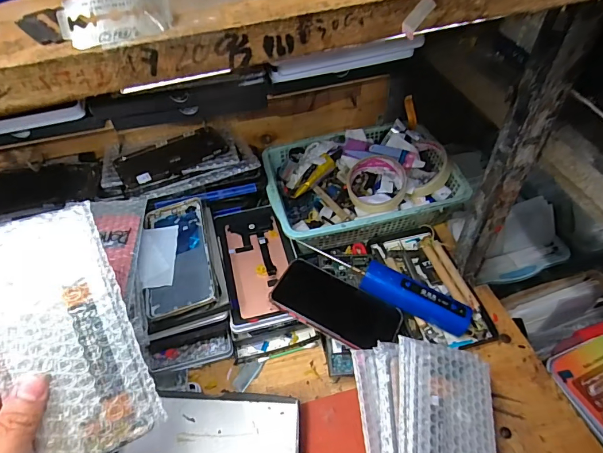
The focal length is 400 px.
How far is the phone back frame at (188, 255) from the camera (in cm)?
48.1
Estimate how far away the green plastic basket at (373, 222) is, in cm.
58.9
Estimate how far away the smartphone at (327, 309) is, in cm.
47.5
